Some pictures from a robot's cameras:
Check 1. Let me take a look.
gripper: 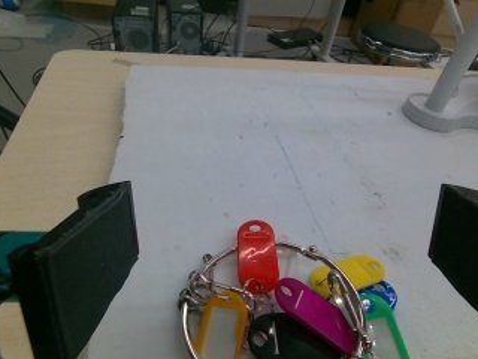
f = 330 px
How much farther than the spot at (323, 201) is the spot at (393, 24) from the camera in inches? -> Estimated 44.0 inches.
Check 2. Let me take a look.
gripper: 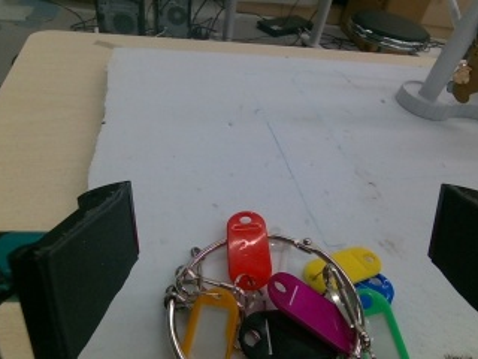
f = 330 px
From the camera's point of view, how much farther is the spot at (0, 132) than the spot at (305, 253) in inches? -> That's about 2.6 inches.
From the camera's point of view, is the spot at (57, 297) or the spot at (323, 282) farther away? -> My answer is the spot at (323, 282).
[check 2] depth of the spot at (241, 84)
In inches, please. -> Approximately 12.7 inches.
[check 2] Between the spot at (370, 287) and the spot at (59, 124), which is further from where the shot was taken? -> The spot at (59, 124) sits farther back.
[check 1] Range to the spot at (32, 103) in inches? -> Close to 12.6 inches.
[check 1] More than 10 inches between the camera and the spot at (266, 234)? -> no
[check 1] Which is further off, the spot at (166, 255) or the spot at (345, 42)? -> That's the spot at (345, 42).
